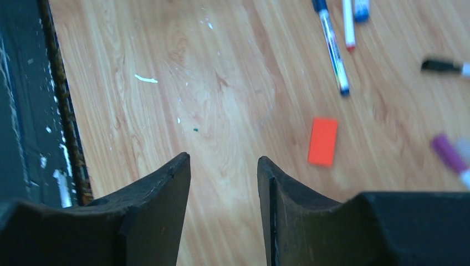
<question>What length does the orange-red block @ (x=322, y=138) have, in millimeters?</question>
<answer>close to 51 mm</answer>
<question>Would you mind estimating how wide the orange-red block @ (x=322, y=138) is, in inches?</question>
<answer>The orange-red block @ (x=322, y=138): about 1.0 in.</answer>
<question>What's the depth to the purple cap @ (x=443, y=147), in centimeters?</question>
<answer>It's roughly 23.9 cm from the lens.</answer>
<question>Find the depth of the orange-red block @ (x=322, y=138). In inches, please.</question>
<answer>10.0 in or so.</answer>
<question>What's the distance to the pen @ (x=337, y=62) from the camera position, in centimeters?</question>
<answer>It's about 26.3 cm away.</answer>
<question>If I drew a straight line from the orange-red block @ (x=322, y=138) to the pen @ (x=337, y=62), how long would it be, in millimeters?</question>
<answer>Just about 88 mm.</answer>
